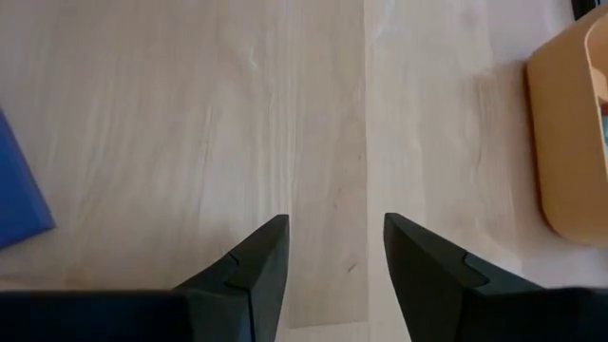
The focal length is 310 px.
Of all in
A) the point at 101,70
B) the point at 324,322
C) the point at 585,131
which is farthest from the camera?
the point at 585,131

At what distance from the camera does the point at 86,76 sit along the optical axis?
136 millimetres

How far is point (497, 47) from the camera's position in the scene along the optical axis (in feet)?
0.923

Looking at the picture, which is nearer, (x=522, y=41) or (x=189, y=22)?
(x=189, y=22)

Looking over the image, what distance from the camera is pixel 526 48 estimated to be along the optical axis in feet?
0.995

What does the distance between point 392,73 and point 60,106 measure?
19.2 centimetres

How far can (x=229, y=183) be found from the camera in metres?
0.154

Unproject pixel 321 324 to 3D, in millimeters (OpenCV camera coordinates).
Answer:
(8, 78, 159)

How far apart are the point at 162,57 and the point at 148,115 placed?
31 mm

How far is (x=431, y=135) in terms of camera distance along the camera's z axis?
0.726 feet

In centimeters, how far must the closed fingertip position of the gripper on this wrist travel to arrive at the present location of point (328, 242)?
6.4

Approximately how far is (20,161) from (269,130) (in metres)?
0.104

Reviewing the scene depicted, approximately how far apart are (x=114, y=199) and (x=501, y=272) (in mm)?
140

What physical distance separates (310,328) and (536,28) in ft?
1.212

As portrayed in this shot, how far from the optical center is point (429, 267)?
0.071 m

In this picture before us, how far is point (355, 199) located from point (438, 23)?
173 millimetres

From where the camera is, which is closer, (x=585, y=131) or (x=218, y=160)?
(x=218, y=160)

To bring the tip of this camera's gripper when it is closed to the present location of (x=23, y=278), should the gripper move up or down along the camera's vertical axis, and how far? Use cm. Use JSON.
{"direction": "down", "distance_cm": 2.1}

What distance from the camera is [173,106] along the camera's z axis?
14.9 cm

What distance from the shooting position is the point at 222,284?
6.0 cm

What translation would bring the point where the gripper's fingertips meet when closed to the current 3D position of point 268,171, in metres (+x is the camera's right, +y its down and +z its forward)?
(-0.030, -0.019, 0.054)

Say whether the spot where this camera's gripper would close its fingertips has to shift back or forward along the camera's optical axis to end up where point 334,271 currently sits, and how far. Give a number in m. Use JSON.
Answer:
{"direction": "forward", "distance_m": 0.059}

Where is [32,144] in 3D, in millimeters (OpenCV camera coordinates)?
(-109, -11, 123)

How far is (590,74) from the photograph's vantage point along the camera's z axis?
0.232 metres

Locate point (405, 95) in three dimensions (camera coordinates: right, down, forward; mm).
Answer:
(70, -55, 218)

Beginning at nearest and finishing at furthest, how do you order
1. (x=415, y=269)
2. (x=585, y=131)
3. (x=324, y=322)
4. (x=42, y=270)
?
1. (x=415, y=269)
2. (x=42, y=270)
3. (x=324, y=322)
4. (x=585, y=131)

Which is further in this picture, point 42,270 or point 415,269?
point 42,270
